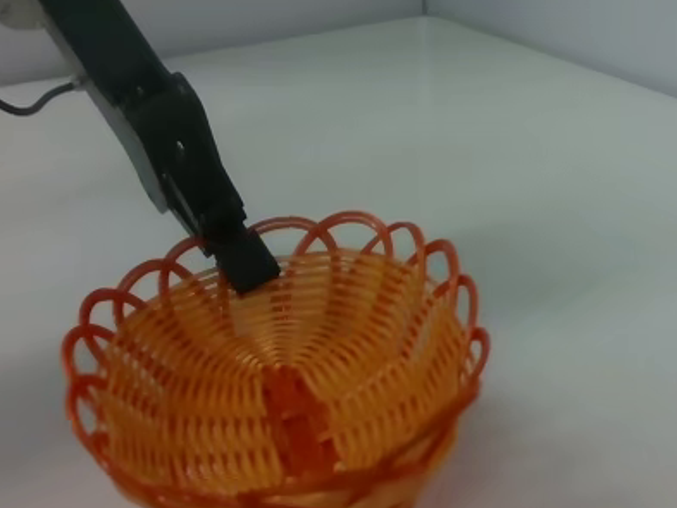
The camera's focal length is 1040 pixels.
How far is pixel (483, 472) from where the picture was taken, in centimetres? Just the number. 36.7
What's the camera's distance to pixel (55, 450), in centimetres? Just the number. 40.7
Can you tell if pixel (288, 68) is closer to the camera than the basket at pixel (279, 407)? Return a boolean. False
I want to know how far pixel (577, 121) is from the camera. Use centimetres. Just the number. 70.6
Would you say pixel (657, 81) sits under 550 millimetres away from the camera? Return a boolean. False
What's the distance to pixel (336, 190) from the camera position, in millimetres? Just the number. 625
